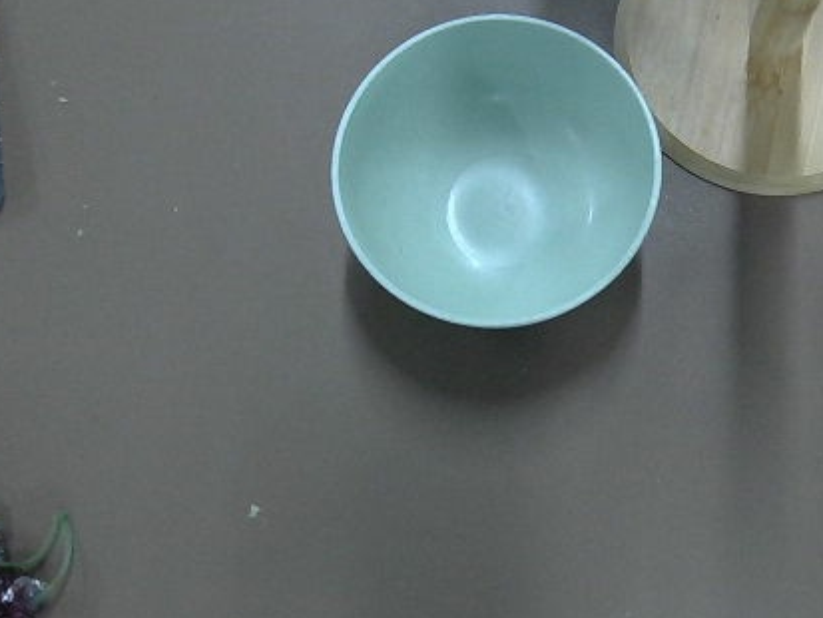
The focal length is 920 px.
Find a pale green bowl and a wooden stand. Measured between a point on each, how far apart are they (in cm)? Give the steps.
Pale green bowl: at (499, 156), depth ≈ 42.3 cm
Wooden stand: at (778, 26), depth ≈ 40.4 cm
Difference in the image plane ≈ 13.4 cm
Depth difference = 42.3 - 40.4 = 1.9 cm
Distance = sqrt(difference in the image plane^2 + depth difference^2) = sqrt(13.4^2 + 1.9^2) = 13.5 cm
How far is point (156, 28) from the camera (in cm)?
45.0
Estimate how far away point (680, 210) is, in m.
0.43
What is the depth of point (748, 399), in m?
0.41
